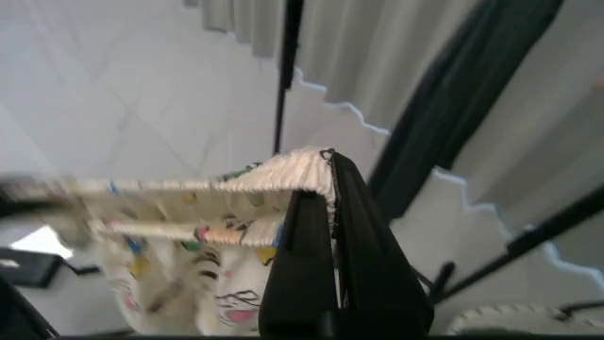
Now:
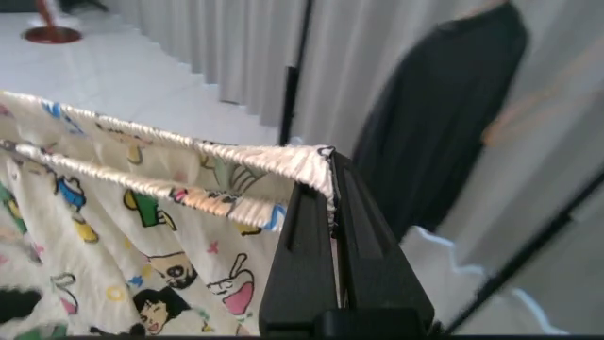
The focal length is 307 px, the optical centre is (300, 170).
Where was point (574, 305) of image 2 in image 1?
[588, 241]
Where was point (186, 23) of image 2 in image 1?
out of view
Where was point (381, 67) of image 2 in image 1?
out of view
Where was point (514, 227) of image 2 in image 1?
[538, 165]
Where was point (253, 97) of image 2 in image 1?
[242, 22]
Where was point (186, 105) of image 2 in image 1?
[166, 34]
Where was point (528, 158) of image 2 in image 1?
[570, 89]
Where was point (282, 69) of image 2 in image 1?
out of view
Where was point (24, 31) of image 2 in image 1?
out of view
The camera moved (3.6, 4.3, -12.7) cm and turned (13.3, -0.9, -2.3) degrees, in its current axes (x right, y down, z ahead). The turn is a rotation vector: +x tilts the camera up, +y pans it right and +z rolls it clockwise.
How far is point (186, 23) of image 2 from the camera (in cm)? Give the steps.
Match in image 1: out of view, so can't triangulate
Depth ≈ 223.8 cm
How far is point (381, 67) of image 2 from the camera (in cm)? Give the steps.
Match in image 1: out of view, so can't triangulate
Depth ≈ 132.5 cm
